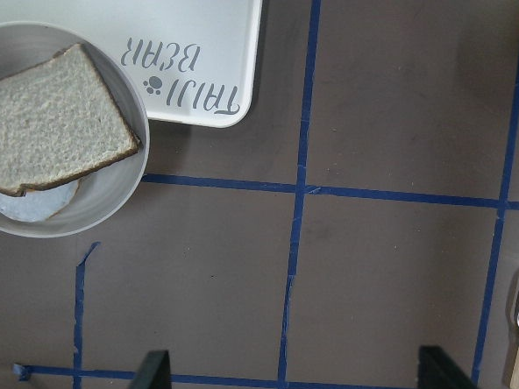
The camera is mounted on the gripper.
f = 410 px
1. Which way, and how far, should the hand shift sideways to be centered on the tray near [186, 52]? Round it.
Roughly 0.09 metres to the left.
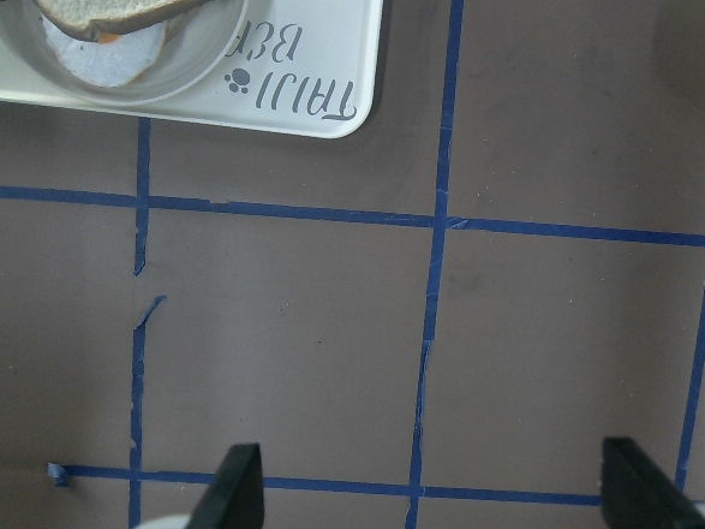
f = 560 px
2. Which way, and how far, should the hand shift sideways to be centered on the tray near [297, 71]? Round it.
Roughly 0.08 metres to the left.
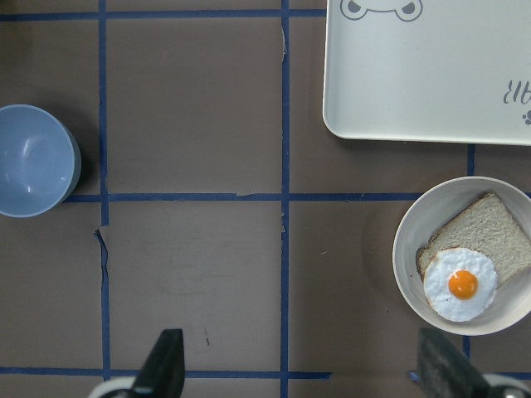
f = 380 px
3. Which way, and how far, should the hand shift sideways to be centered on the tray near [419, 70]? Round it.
Roughly 0.18 metres to the right.
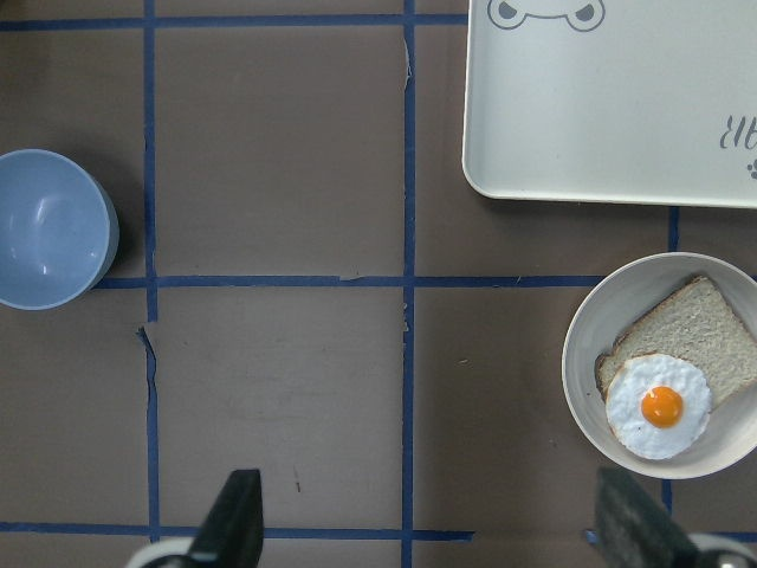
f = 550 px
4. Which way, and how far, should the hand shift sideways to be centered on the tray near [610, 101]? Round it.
Roughly 0.19 metres to the right.
